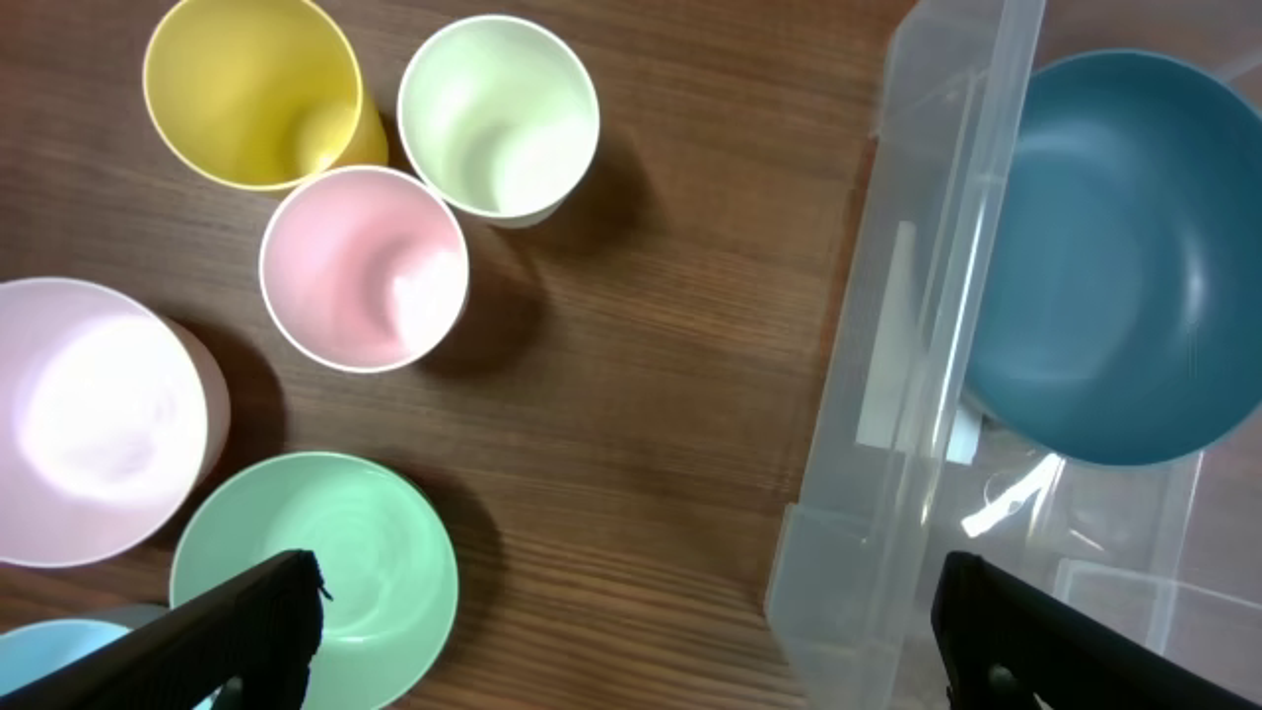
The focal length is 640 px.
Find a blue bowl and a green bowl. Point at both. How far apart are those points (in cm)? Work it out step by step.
Blue bowl: pixel (1115, 363), depth ≈ 35.6 cm
Green bowl: pixel (326, 503), depth ≈ 31.6 cm
Gap in the image plane ≈ 42.9 cm
Depth gap = 35.6 - 31.6 = 4.0 cm
Total distance = √(gap in the image plane² + depth gap²) = √(42.9² + 4.0²) = 43.1 cm
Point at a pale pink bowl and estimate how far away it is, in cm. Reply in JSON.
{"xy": [365, 255], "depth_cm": 31.0}
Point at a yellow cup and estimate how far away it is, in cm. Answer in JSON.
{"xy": [265, 117], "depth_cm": 29.3}
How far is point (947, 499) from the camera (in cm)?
35.6
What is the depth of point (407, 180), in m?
0.241
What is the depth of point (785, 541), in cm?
34.5
